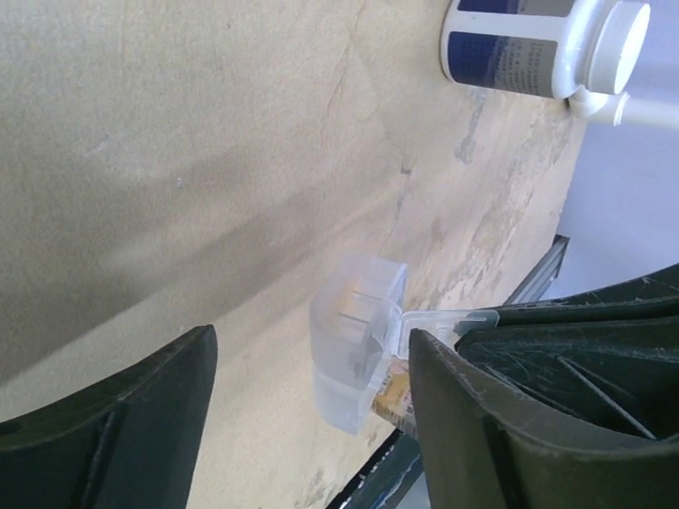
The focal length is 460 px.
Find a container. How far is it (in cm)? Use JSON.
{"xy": [530, 47], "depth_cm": 21.6}
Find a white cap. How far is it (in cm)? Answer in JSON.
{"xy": [622, 34], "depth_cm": 19.8}
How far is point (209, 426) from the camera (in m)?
0.210
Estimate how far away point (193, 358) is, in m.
0.121
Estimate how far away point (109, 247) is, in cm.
14.1
